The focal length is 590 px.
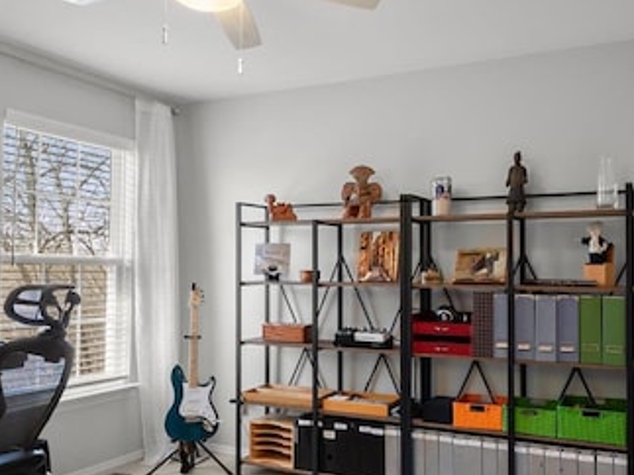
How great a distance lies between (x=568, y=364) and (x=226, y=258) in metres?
2.58

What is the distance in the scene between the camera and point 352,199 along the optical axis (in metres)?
3.85

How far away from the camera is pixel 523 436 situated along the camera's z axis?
10.0 ft

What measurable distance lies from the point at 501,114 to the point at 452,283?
1096 mm

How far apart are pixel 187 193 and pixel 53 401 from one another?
273 centimetres

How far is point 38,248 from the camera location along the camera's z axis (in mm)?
3845

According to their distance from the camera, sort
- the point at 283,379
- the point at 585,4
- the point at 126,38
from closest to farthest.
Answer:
the point at 585,4
the point at 126,38
the point at 283,379

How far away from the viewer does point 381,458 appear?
3.44 metres

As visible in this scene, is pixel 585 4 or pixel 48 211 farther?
pixel 48 211

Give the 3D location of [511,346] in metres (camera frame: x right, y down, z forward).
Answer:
(1.05, 0.59, 3.11)

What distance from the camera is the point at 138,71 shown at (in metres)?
4.10

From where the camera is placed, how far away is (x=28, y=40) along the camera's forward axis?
11.8 feet

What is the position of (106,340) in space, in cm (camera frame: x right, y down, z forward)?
(-147, 74, 426)

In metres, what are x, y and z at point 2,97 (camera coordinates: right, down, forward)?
(-1.80, -0.79, 3.66)

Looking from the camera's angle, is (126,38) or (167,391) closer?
(126,38)

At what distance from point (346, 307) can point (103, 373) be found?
1.77 m

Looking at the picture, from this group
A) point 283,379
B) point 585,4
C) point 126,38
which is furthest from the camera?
point 283,379

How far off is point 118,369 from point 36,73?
2005 millimetres

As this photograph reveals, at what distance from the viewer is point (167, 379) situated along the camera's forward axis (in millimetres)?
4320

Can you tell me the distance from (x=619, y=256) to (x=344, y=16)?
196 centimetres

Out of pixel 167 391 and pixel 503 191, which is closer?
pixel 503 191

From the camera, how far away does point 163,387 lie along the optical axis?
4293 millimetres

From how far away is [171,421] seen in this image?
13.0ft
